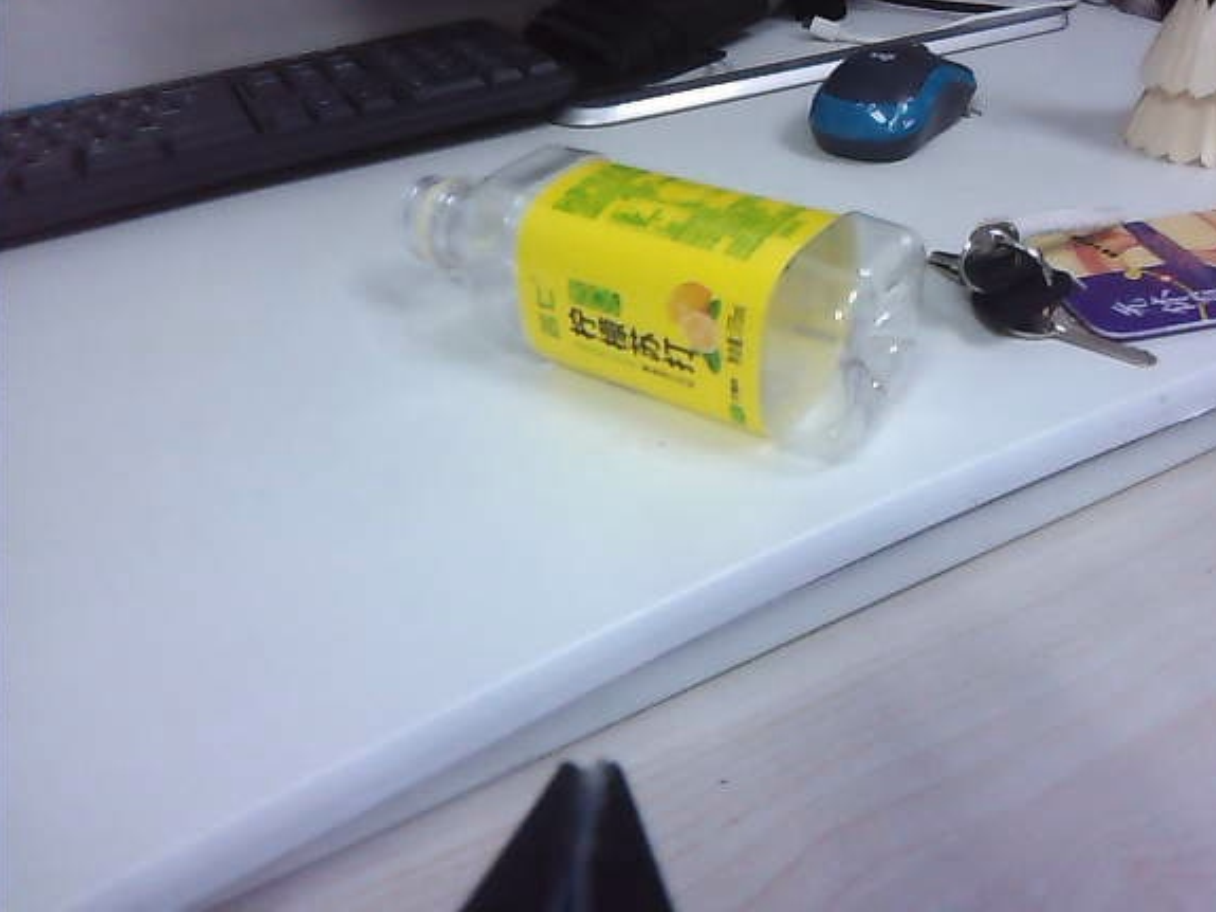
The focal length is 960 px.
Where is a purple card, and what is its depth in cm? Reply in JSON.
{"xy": [1185, 271], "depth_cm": 32.9}
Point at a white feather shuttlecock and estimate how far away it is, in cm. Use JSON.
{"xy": [1212, 130], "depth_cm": 40.2}
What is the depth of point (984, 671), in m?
0.27
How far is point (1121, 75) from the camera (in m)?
0.50
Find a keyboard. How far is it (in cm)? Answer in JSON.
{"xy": [94, 159], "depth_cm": 40.2}
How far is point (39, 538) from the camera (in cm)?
25.1
